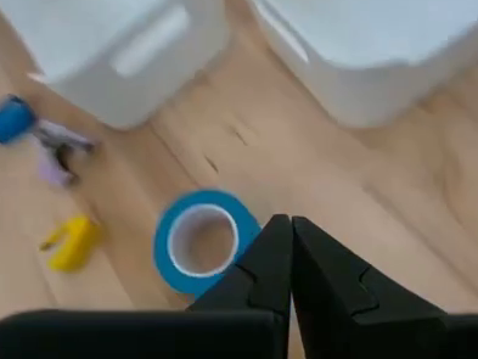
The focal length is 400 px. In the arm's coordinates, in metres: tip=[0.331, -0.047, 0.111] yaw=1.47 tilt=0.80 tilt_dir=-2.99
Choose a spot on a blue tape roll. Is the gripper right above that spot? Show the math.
Blue tape roll: pixel (206, 206)
Spot straight below the gripper: (329, 286)
Offset right in the image ≈ -0.069 m
Offset up in the image ≈ 0.046 m
Image right, in the arm's axes = (cos(yaw), sin(yaw)) = (cos(1.47), sin(1.47)) = (0.101, 0.995)
Image up, in the arm's axes = (-sin(yaw), cos(yaw)) = (-0.995, 0.101)
Move = offset right · image right + offset up · image up = -0.069 · (0.101, 0.995) + 0.046 · (-0.995, 0.101) = (-0.053, -0.064) m
Goal = tip + move = (0.331, -0.047) + (-0.053, -0.064) = (0.278, -0.111) m
Length of the move = √((-0.053)² + (-0.064)²) = 0.083 m
Lined up (within 0.02 m)? 0.083 ≥ 0.02, so no
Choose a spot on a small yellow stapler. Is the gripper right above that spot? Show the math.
Small yellow stapler: pixel (78, 233)
Spot straight below the gripper: (329, 286)
Offset right in the image ≈ -0.158 m
Offset up in the image ≈ 0.035 m
Image right, in the arm's axes = (cos(yaw), sin(yaw)) = (cos(1.47), sin(1.47)) = (0.101, 0.995)
Image up, in the arm's axes = (-sin(yaw), cos(yaw)) = (-0.995, 0.101)
Move = offset right · image right + offset up · image up = -0.158 · (0.101, 0.995) + 0.035 · (-0.995, 0.101) = (-0.051, -0.154) m
Goal = tip + move = (0.331, -0.047) + (-0.051, -0.154) = (0.280, -0.201) m
Length of the move = √((-0.051)² + (-0.154)²) = 0.162 m
Lined up (within 0.02 m)? 0.162 ≥ 0.02, so no
